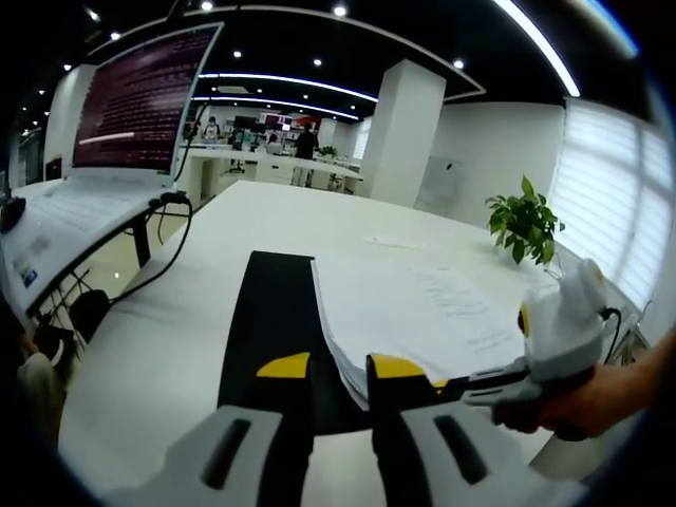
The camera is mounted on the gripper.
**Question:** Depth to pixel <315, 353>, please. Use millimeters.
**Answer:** 225

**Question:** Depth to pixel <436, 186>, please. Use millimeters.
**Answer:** 3300

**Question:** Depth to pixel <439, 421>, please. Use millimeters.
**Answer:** 47

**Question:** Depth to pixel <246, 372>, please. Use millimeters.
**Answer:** 180

